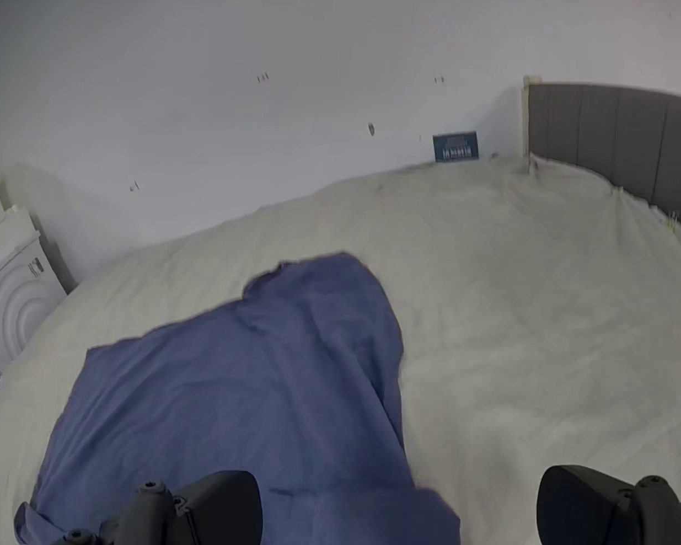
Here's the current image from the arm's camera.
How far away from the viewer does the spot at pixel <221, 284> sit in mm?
636
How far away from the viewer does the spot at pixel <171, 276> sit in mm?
792
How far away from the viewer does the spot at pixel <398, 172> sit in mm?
1091
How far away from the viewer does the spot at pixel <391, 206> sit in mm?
779
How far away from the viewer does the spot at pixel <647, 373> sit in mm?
213
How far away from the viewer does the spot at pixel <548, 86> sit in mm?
771
